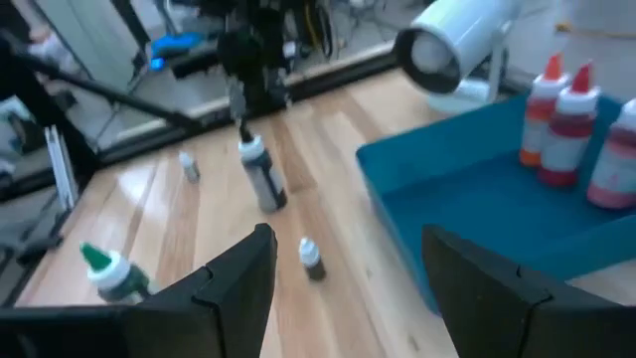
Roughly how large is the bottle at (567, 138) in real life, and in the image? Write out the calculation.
True size ≈ 11.7 cm
Opposite edges: (552, 185), (591, 65)
Size in pixels = √((591 - 552)² + (185 - 65)²) = 126 px
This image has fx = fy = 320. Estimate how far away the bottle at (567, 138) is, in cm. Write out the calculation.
Depth = focal length · true size / size in pixels = 320 · 11.7 / 126 = 29.7 cm
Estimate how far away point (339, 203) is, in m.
0.395
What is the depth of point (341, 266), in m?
0.320
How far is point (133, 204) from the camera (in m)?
0.507
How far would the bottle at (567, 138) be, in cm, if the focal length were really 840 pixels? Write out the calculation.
Depth = focal length · true size / size in pixels = 840 · 11.7 / 126 = 78.0 cm
